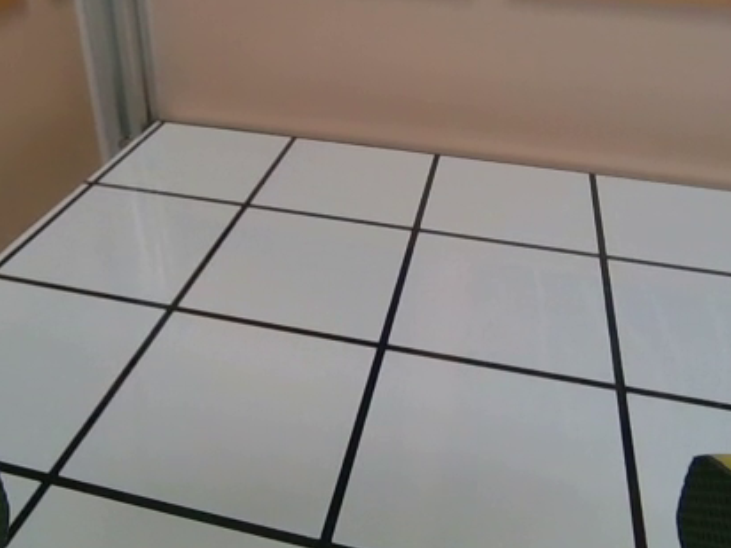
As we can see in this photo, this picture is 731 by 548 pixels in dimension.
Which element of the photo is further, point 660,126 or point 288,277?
point 660,126

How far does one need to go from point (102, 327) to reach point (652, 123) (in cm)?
36.5

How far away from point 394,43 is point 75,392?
311 mm

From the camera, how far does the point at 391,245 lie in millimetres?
376

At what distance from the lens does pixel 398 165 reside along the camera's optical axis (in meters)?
0.454

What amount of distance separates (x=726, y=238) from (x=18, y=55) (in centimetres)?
42.3

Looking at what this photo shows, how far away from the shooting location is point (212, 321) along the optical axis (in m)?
0.318

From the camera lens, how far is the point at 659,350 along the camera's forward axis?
31.5 cm

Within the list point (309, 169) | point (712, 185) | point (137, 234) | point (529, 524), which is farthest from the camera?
point (712, 185)

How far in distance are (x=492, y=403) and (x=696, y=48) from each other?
288 mm

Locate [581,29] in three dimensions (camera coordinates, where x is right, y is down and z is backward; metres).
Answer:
(0.137, -0.156, -0.442)

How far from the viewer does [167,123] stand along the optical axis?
499mm

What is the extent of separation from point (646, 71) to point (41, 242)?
37.9cm

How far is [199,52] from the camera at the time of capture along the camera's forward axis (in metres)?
0.500

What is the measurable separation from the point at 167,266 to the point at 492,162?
0.742 feet

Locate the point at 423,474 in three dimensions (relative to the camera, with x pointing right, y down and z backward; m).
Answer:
(0.020, 0.071, -0.255)

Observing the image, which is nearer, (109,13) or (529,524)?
(529,524)

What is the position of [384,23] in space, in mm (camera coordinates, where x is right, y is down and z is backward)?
(12, -169, -465)

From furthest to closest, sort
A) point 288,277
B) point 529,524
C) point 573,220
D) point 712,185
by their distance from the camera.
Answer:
point 712,185 → point 573,220 → point 288,277 → point 529,524

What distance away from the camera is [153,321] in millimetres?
316

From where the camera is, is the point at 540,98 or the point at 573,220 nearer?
the point at 573,220

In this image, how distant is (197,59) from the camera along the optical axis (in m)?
0.503

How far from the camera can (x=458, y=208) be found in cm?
41.3
